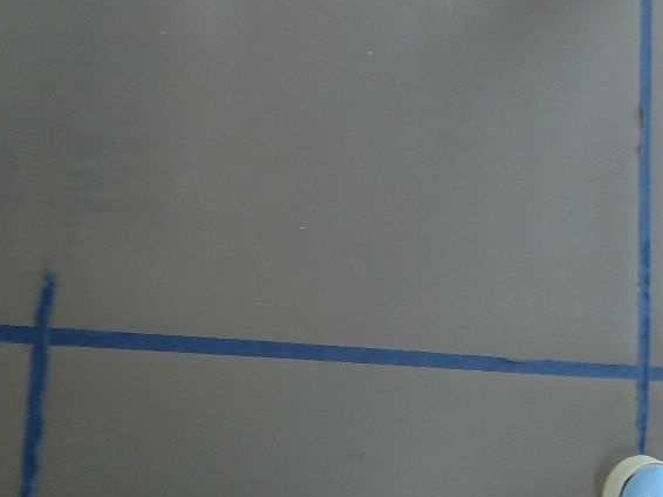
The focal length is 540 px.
Along the camera's viewing axis, the spot at pixel (x=566, y=229) is 15.3 inches out.
From where the picture was taken, the spot at pixel (x=118, y=463) is about 12.4 inches away.
The estimated depth of the spot at pixel (x=86, y=341) from the camera is 12.4 inches.
The camera depth at the spot at pixel (x=385, y=263) is 14.1 inches.
In camera coordinates, the spot at pixel (x=471, y=77) has a depth of 15.0 inches.
